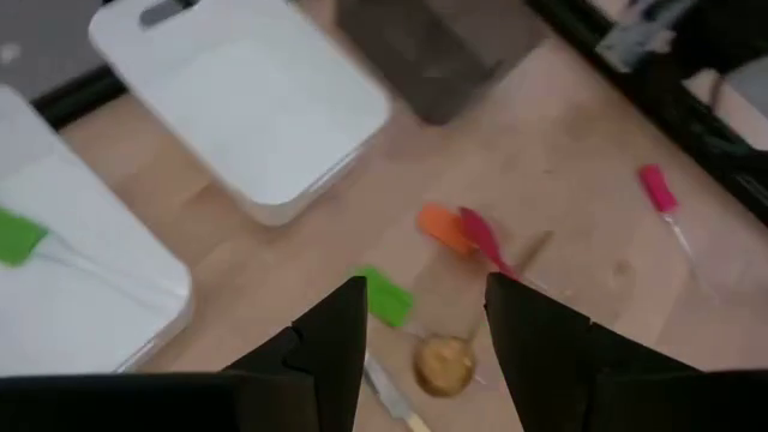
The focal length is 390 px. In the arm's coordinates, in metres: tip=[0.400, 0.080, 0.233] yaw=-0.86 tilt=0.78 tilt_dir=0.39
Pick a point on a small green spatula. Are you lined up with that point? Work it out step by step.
Small green spatula: pixel (18, 235)
Going straight down, the gripper lands at: (315, 346)
Error right in the picture: about -0.221 m
Error up in the picture: about 0.073 m
Picture right, in the arm's axes = (cos(yaw), sin(yaw)) = (cos(-0.86), sin(-0.86)) = (0.652, -0.758)
Picture up, in the arm's axes = (-sin(yaw), cos(yaw)) = (0.758, 0.652)
Move = error right * picture right + error up * picture up = -0.221 * (0.652, -0.758) + 0.073 * (0.758, 0.652) = (-0.089, 0.215) m
New position = tip + move = (0.400, 0.080) + (-0.089, 0.215) = (0.311, 0.295) m
Length of the move = sqrt((-0.089)^2 + 0.215^2) = 0.233 m
Lined up (within 0.02 m)? 0.233 >= 0.02, so no
